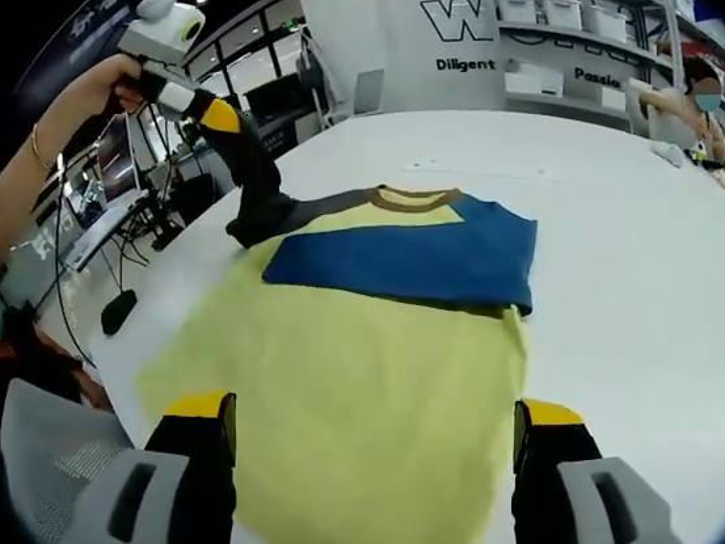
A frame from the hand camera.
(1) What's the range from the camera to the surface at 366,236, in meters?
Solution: About 0.33m.
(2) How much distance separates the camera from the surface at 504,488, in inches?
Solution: The depth is 4in.
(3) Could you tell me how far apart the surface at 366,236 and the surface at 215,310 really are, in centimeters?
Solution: Just about 20cm.
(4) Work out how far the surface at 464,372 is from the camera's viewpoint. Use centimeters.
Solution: About 18cm from the camera.
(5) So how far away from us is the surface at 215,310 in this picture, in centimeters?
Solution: Its depth is about 30cm.
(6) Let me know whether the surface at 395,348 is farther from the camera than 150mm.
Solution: Yes.
